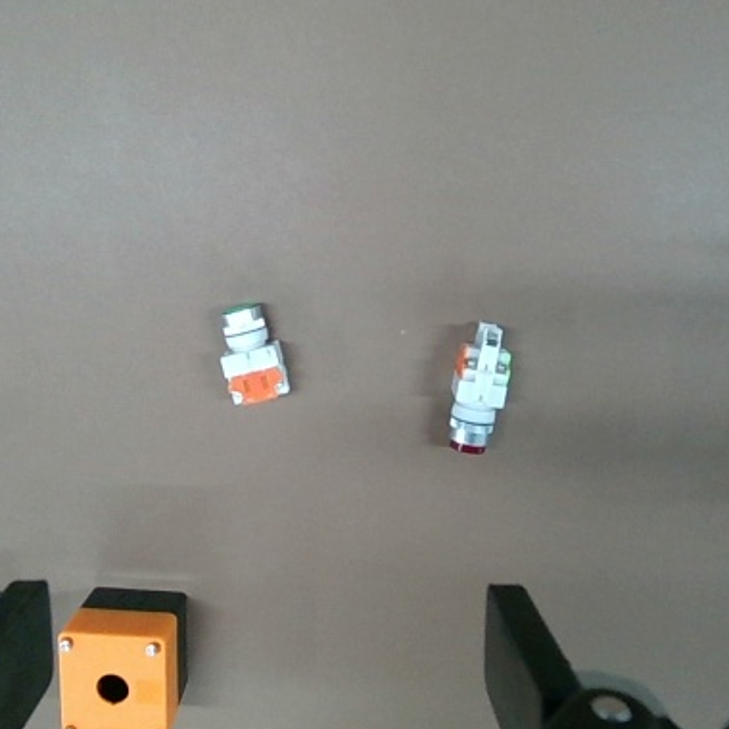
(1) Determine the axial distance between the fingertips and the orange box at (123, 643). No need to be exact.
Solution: Around 305 millimetres forward.
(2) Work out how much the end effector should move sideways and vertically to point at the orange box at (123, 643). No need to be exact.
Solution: Translate 115 millimetres to the left and 159 millimetres down.
